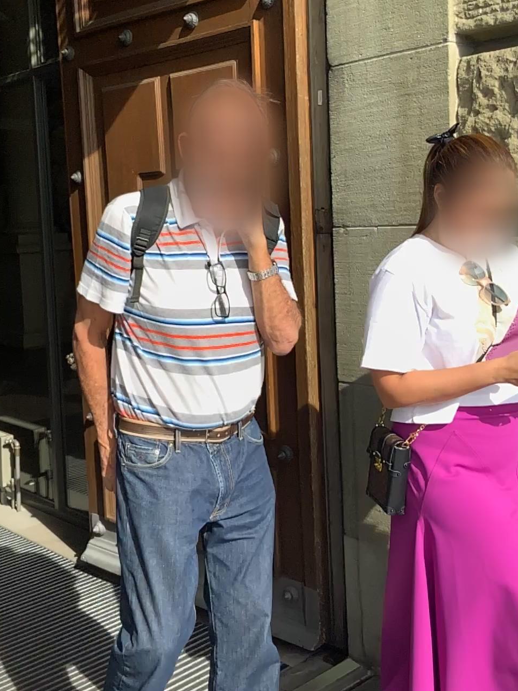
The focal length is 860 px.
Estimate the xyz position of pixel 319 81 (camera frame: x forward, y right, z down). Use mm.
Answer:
(2730, 197, -849)

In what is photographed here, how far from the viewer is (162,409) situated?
6.44ft

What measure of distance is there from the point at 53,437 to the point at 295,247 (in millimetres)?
2226

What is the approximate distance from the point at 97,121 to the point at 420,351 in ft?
6.60

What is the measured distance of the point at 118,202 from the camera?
1894 millimetres

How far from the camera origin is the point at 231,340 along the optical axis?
1999mm

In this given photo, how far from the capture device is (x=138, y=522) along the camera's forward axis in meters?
1.99

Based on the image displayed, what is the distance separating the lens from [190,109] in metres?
3.07

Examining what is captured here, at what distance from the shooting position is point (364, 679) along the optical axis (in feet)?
9.25

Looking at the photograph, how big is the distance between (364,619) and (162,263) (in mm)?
1524

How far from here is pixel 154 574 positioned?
1.97 meters

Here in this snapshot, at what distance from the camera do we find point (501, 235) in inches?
91.5

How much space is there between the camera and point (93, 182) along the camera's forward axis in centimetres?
348

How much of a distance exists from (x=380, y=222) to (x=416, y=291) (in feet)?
2.34

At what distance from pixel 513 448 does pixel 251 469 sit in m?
0.63

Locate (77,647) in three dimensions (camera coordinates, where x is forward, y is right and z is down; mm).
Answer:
(3154, -651, 1076)

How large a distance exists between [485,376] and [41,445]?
3.08 meters

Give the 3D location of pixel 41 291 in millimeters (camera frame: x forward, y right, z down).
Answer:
(4470, -1142, -282)
